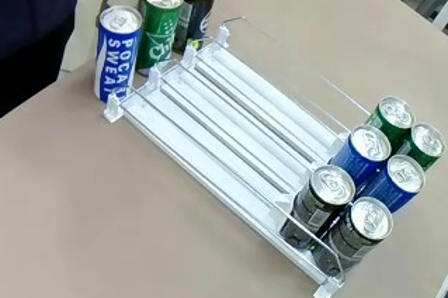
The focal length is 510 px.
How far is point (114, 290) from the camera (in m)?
0.54
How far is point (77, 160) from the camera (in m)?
0.59
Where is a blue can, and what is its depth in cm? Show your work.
Pixel: (364, 151)
Edge pixels: (346, 170), (383, 132)
Size in the image = √((383 − 346)² + (170 − 132)²) = 53 px
True size ≈ 6.4 cm
Depth = focal length × true size / size in the image = 510 × 6.4 / 53 = 61.6 cm
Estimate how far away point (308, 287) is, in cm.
62.6
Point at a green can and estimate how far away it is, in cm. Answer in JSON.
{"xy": [162, 6], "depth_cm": 59.6}
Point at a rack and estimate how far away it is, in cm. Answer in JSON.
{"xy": [252, 139], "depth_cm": 69.9}
